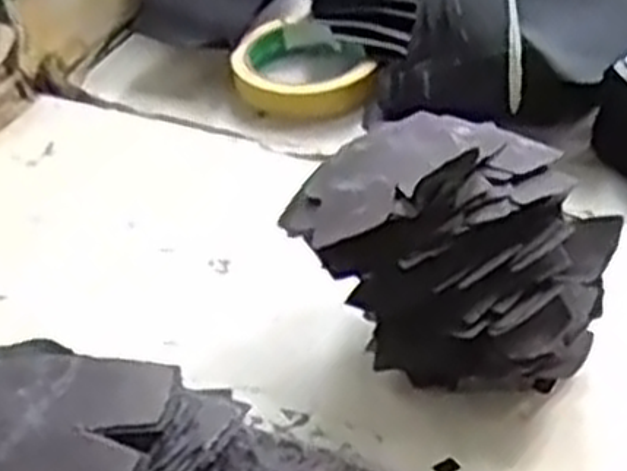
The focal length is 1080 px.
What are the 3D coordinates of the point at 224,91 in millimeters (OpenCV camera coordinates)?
(-55, -91, 712)

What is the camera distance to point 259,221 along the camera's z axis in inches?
23.17

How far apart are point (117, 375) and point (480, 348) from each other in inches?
5.70

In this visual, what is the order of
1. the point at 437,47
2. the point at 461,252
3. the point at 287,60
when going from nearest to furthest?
the point at 461,252
the point at 437,47
the point at 287,60

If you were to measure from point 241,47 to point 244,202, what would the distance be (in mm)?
155

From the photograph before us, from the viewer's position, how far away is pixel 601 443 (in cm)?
45.3

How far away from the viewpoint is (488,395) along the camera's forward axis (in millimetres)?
482

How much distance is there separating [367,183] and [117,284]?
0.162 meters

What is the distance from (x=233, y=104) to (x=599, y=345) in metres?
0.310

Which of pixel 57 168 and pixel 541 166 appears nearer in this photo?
pixel 541 166

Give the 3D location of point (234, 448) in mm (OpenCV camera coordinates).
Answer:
(-32, 86, 439)

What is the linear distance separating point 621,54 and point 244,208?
9.25 inches

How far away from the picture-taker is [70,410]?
39.8cm

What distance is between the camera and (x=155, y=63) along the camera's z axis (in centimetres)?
73.0

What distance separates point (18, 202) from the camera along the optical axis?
24.40 inches

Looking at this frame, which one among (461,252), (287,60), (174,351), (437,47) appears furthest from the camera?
(287,60)

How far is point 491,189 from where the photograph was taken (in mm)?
457

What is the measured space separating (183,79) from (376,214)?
304mm

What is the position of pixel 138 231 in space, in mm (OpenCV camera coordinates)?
(-93, -1, 601)

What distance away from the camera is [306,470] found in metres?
0.428

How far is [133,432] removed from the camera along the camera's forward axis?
0.389 m

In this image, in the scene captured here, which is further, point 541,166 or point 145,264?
point 145,264

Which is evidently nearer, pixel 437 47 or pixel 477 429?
pixel 477 429
